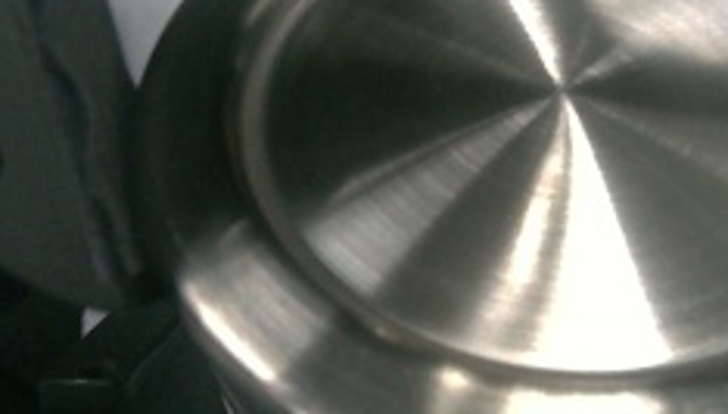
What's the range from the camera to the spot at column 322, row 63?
About 2.8 inches.
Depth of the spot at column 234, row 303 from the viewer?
About 2.1 inches.
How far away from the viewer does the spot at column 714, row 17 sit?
About 2.6 inches.
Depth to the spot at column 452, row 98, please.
About 2.6 inches.
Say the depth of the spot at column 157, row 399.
About 2.7 inches.
